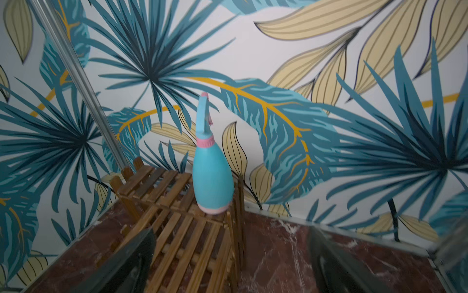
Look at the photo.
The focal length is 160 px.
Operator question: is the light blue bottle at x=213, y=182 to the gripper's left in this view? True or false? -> True.
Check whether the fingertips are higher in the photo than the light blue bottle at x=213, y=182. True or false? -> False.
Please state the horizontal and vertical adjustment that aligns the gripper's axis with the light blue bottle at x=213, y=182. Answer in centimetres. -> 3.2cm left and 10.1cm down.
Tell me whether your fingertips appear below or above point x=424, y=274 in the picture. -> Above.
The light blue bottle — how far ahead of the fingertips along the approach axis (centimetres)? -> About 17.2cm.
